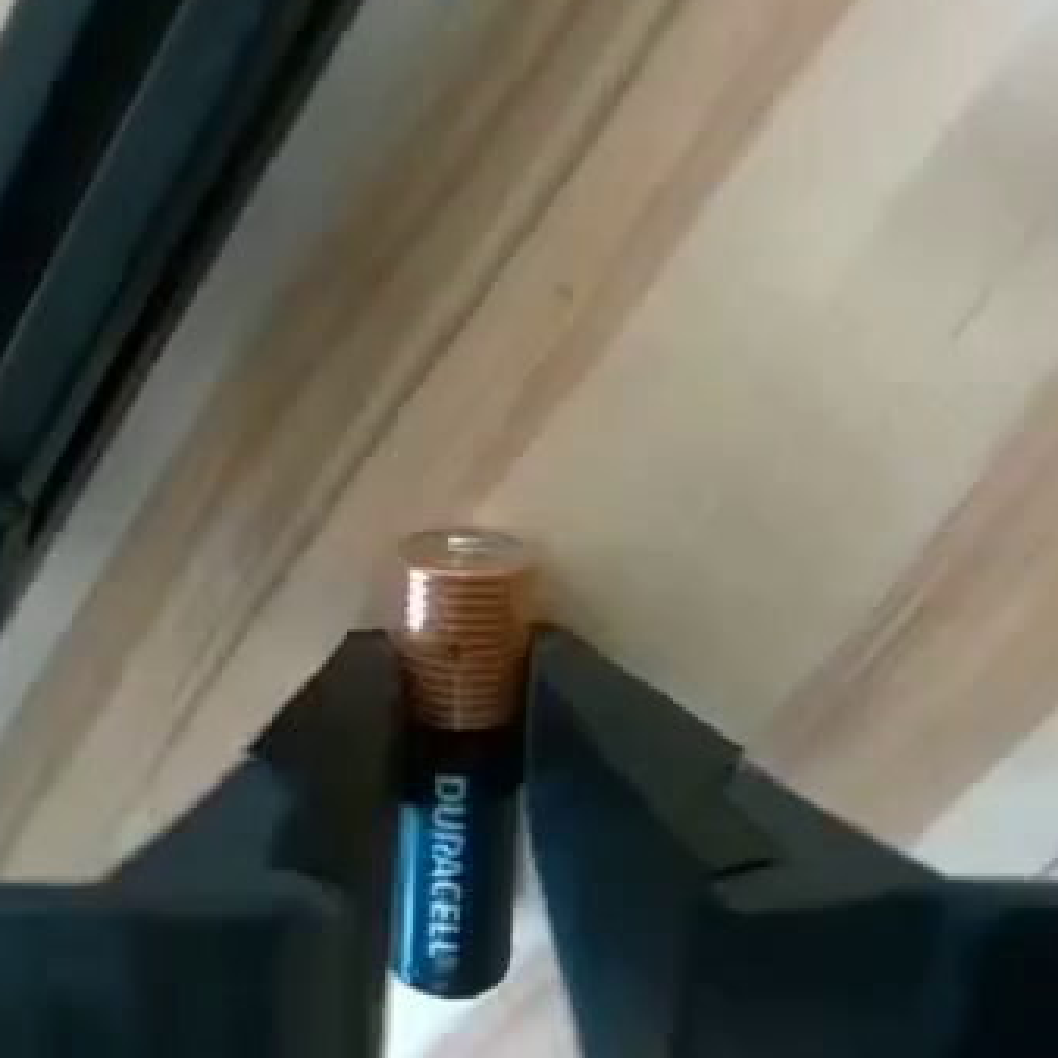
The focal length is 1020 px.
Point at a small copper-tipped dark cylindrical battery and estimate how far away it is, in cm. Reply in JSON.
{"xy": [458, 630], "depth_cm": 8.9}
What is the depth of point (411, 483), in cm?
9.8
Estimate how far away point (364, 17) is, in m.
0.088
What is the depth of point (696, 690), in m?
0.099
